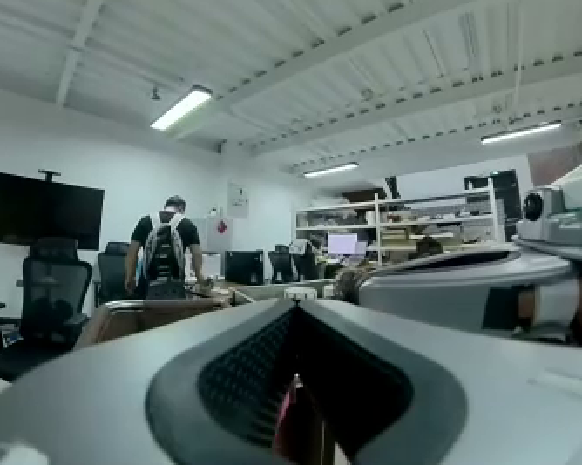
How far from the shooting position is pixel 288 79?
2501 mm

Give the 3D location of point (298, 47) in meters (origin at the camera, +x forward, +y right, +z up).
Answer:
(2.226, 0.076, 1.863)

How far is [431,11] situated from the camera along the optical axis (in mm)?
1512

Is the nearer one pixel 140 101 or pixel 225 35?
pixel 225 35

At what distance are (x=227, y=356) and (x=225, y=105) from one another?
11.644 feet

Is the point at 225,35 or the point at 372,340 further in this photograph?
the point at 225,35

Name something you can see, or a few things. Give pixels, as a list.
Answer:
- cloth (286,415)

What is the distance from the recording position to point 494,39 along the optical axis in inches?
73.49

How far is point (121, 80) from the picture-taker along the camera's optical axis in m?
2.574

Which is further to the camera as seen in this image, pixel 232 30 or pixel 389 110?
pixel 389 110

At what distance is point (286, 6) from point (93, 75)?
2572 mm

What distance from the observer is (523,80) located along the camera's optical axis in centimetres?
230.1

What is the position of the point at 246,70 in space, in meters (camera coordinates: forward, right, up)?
(2.567, -0.528, 1.813)

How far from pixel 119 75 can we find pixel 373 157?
4.416 m

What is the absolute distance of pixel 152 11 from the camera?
1.620 m

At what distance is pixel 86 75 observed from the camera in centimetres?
238.6

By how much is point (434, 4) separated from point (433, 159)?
10.563 ft

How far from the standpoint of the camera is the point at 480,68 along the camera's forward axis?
94.51 inches
